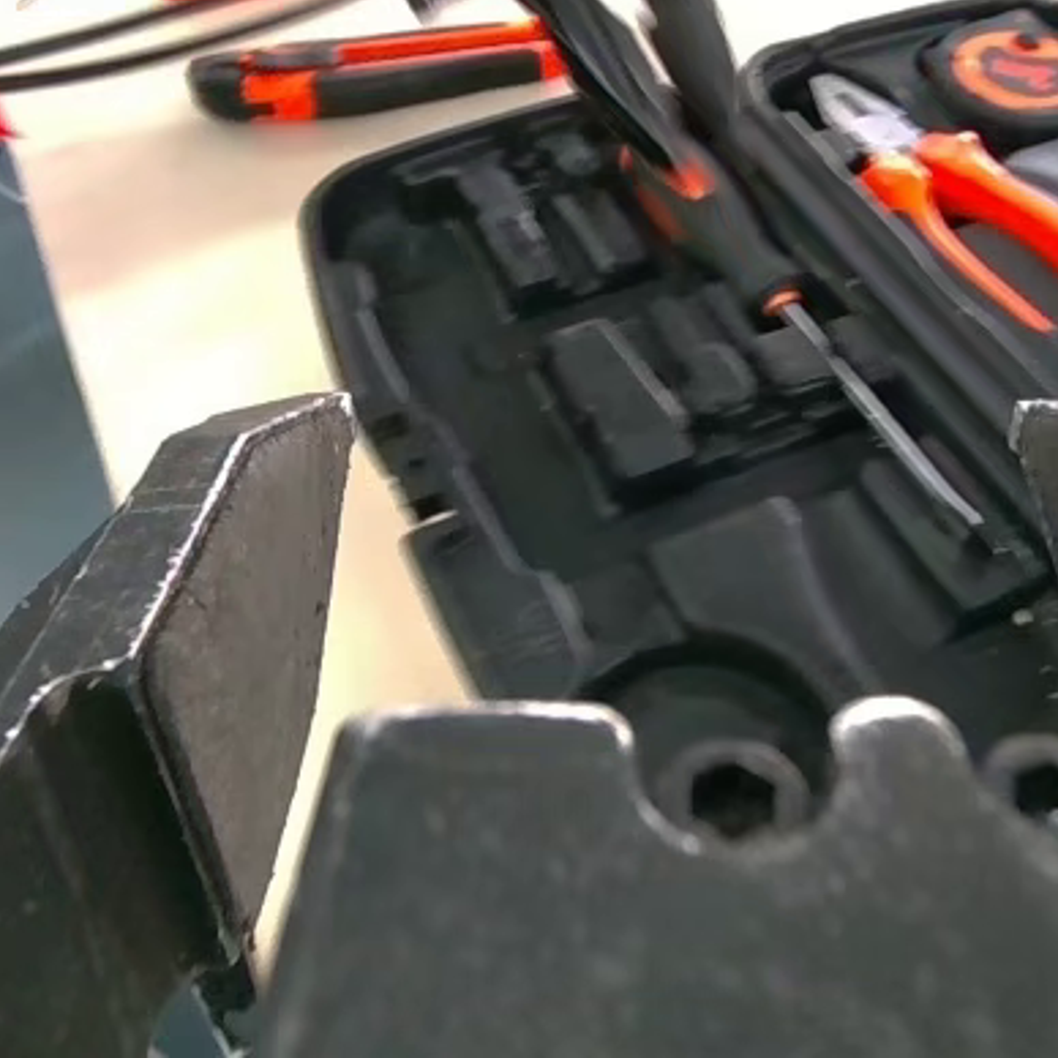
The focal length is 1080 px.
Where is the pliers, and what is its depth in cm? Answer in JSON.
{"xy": [369, 74], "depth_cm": 35.8}
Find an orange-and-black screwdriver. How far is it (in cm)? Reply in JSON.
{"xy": [696, 205], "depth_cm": 30.1}
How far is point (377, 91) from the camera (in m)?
0.359
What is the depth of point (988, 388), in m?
0.254
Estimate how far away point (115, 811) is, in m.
0.059
